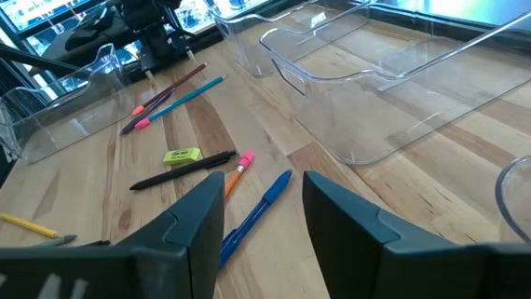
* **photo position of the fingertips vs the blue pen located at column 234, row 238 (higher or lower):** higher
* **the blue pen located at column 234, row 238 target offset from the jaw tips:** 0.6 inches to the left, 5.1 inches down, 4.8 inches forward
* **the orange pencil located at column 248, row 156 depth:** 13.9 inches
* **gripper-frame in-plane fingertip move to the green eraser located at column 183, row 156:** 3.3 inches to the left, 4.5 inches down
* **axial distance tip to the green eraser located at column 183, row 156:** 10.4 inches
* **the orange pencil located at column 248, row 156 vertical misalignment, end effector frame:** 3.7 inches down
